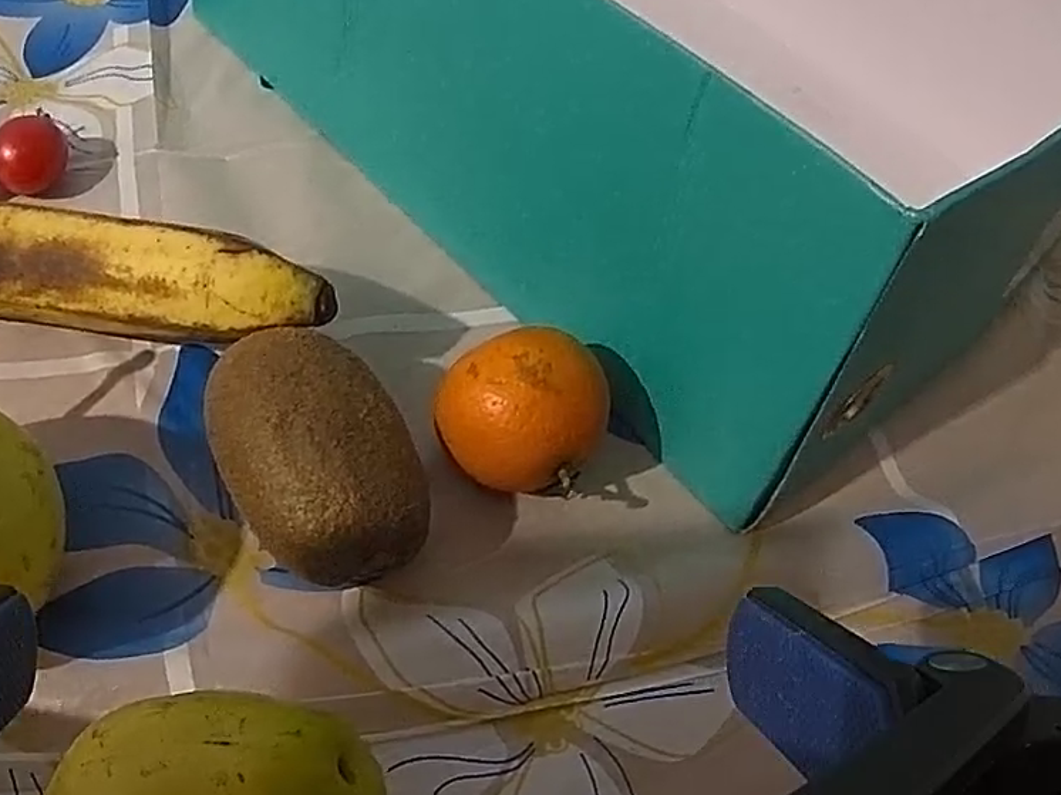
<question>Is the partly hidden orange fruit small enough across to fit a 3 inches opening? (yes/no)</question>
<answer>Yes.</answer>
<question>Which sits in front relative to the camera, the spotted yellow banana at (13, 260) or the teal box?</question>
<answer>The teal box.</answer>
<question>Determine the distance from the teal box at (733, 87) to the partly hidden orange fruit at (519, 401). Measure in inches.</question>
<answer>3.4 inches.</answer>
